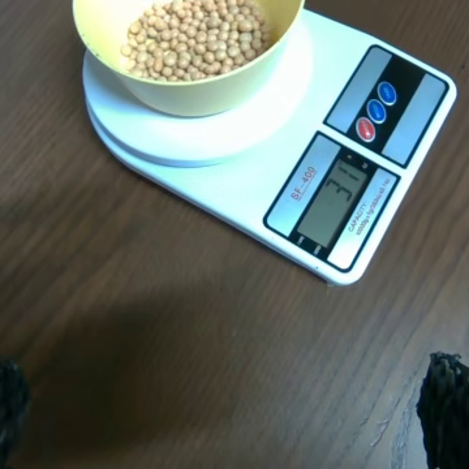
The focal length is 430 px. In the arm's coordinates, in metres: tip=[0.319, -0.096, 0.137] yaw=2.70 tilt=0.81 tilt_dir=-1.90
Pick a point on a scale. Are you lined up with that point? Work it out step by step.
Scale: pixel (197, 142)
Where the gripper would land if lowered vertically: (253, 388)
Offset right in the image ≈ -0.029 m
Offset up in the image ≈ 0.131 m
Image right, in the arm's axes = (cos(yaw), sin(yaw)) = (cos(2.70), sin(2.70)) = (-0.904, 0.427)
Image up, in the arm's axes = (-sin(yaw), cos(yaw)) = (-0.427, -0.904)
Move = offset right × image right + offset up × image up = -0.029 × (-0.904, 0.427) + 0.131 × (-0.427, -0.904) = (-0.030, -0.131) m
Target = tip + move = (0.319, -0.096) + (-0.030, -0.131) = (0.289, -0.227) m
Length of the move = √((-0.030)² + (-0.131)²) = 0.134 m
Lined up (within 0.02 m)? 0.134 ≥ 0.02, so no
